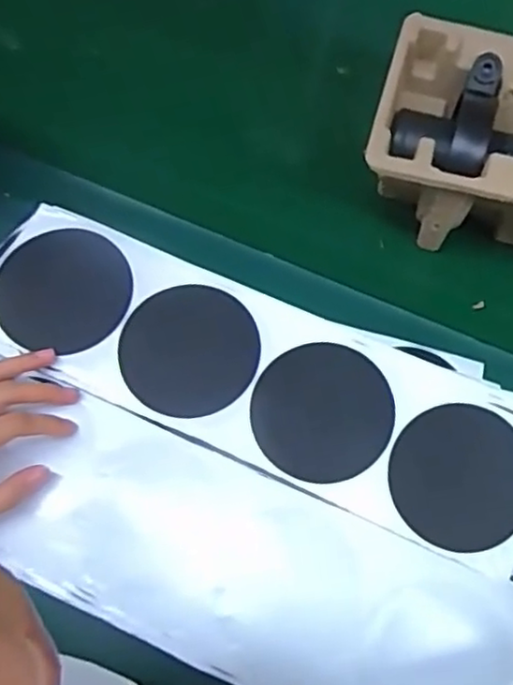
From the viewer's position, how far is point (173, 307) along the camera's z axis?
472mm

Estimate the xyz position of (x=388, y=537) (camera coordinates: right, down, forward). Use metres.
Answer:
(0.085, 0.126, 0.417)

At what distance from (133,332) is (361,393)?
0.164 m

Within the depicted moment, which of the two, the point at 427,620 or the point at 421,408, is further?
the point at 421,408

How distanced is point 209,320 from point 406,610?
232 millimetres

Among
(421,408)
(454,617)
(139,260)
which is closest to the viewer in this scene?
(454,617)

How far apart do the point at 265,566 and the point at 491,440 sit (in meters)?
0.171

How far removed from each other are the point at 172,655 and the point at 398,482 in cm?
18.0

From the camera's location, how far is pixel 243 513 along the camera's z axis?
43.9 cm

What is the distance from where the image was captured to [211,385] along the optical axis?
0.450 metres

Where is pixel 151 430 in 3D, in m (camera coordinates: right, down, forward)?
(-0.072, 0.061, 0.459)

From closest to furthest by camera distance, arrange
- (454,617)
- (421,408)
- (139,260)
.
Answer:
(454,617) < (421,408) < (139,260)

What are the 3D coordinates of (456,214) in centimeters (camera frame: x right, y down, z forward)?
(15.2, -9.7, 50.3)

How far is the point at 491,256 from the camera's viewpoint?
21.94 inches

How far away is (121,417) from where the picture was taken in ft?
1.510

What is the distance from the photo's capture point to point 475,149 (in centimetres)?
49.2

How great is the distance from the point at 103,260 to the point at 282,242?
0.158 meters

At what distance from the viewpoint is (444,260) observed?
55.8 cm

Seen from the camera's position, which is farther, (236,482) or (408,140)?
(408,140)

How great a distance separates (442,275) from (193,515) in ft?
0.933

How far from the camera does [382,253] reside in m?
0.565

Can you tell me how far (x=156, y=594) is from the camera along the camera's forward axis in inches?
16.55

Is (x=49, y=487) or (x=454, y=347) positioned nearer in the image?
(x=49, y=487)
